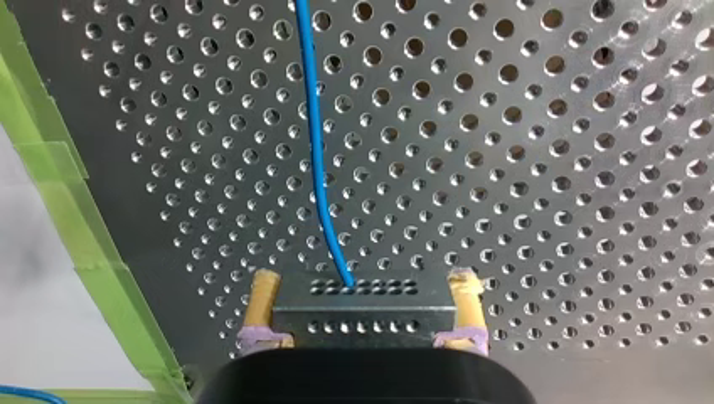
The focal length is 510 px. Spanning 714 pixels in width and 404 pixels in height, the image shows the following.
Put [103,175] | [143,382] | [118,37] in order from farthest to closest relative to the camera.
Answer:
[143,382], [103,175], [118,37]

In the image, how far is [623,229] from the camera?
0.868 ft

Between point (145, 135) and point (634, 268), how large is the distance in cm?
27.9

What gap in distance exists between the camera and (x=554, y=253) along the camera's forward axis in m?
0.28

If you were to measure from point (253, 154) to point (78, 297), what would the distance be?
0.19 metres

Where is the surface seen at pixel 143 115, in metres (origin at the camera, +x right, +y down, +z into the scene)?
(-0.118, -0.056, 0.280)

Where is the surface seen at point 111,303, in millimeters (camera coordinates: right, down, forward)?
(-176, 63, 364)

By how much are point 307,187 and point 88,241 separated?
16.1 centimetres

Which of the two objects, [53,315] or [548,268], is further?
[53,315]

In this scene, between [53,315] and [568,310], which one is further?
[53,315]

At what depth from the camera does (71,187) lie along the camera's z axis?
12.38 inches

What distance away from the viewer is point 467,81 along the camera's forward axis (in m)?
0.24

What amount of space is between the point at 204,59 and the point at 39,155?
13.2 cm

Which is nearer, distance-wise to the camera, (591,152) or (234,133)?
(591,152)

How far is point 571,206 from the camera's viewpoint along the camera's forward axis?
0.858ft

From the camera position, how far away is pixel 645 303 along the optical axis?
0.934 ft

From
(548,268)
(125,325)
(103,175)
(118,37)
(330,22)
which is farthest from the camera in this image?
(125,325)

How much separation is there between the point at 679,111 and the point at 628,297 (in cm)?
10.6

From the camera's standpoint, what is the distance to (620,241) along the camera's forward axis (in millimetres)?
266

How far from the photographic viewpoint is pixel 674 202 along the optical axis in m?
0.25

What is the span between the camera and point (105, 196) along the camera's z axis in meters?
0.32

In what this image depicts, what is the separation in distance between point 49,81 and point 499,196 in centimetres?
25.2

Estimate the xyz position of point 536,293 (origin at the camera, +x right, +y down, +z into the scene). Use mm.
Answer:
(102, 45, 293)
